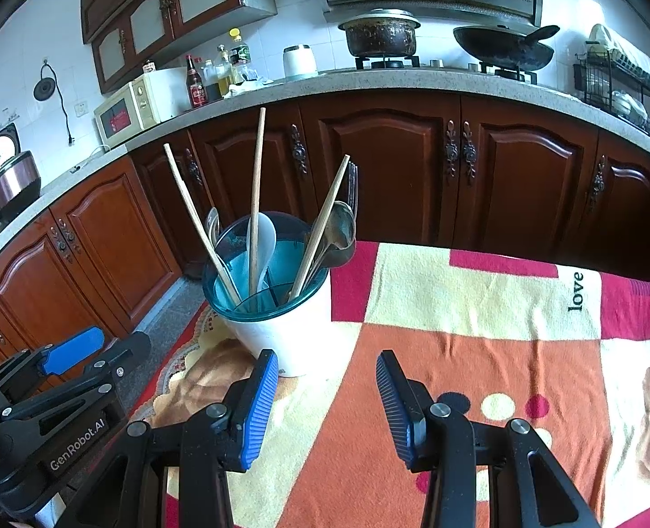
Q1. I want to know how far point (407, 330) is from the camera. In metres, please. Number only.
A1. 0.313

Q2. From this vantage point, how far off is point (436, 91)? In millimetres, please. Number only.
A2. 512

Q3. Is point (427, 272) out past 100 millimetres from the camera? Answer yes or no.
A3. yes

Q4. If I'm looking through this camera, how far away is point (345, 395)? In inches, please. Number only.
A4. 10.3

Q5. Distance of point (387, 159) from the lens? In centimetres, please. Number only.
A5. 66.8

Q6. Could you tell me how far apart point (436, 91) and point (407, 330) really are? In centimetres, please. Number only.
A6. 54.4

